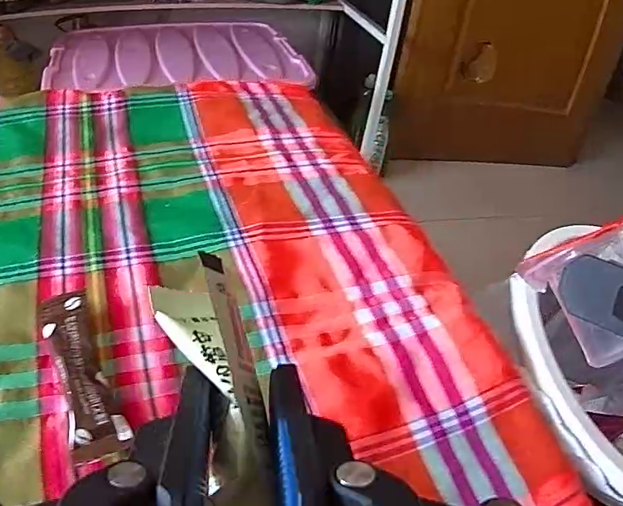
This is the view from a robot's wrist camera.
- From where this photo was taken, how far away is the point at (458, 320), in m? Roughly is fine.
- 0.26 metres
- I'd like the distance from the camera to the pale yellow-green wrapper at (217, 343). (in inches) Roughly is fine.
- 4 inches
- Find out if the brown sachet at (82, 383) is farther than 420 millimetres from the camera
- No
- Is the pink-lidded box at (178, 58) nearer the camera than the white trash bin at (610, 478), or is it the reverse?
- The white trash bin
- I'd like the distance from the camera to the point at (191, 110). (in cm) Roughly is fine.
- 36 centimetres
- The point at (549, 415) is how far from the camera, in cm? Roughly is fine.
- 23 centimetres
